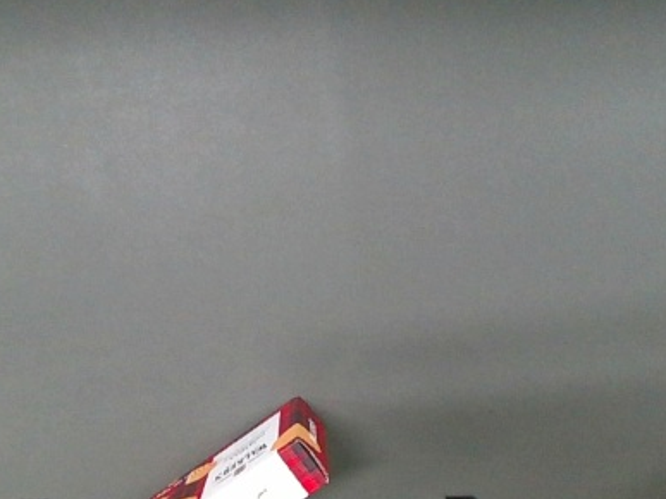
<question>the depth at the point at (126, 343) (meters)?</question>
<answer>0.54 m</answer>
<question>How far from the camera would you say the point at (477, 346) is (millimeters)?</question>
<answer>560 mm</answer>
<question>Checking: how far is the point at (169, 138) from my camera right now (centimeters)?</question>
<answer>53 cm</answer>
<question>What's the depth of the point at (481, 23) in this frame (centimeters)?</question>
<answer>54 cm</answer>
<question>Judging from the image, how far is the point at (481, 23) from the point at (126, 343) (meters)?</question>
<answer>0.38 m</answer>
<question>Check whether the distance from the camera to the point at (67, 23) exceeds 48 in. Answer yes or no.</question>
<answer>no</answer>
